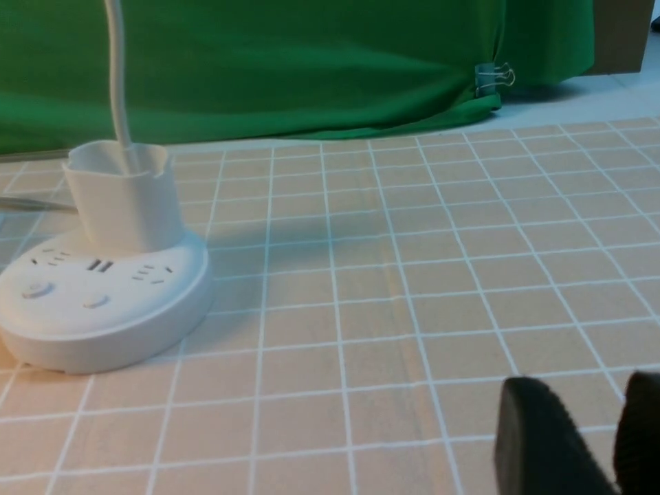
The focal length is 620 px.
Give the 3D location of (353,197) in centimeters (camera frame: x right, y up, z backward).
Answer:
(2.0, 4.2, -52.6)

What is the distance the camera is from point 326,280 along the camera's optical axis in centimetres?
42.9

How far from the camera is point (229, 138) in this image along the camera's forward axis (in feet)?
2.09

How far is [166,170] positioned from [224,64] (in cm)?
24.7

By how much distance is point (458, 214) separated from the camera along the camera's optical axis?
495 mm

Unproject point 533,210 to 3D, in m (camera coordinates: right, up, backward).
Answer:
(0.163, 0.030, -0.495)

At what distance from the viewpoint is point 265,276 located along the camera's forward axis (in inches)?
17.14

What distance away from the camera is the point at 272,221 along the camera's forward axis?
0.50 metres

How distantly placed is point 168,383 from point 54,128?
37.4cm

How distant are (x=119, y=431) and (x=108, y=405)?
0.072 ft

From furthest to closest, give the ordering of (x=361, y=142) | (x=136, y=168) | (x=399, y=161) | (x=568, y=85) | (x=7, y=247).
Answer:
(x=568, y=85)
(x=361, y=142)
(x=399, y=161)
(x=7, y=247)
(x=136, y=168)

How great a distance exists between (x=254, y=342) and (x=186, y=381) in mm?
46

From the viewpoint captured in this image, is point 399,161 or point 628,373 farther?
point 399,161

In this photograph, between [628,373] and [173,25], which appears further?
[173,25]

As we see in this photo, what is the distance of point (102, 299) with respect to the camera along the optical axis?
369mm

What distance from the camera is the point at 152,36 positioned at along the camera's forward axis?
0.59 metres

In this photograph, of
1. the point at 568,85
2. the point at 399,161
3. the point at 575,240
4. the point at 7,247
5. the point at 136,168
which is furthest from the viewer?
the point at 568,85

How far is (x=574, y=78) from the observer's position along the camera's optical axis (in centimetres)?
75.0

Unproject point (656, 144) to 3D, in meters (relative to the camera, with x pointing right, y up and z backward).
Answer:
(0.308, 0.098, -0.586)

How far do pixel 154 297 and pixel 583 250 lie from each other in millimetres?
296

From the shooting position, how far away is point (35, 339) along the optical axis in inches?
13.84

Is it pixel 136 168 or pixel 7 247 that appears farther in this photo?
pixel 7 247

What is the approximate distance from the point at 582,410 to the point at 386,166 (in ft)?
1.01
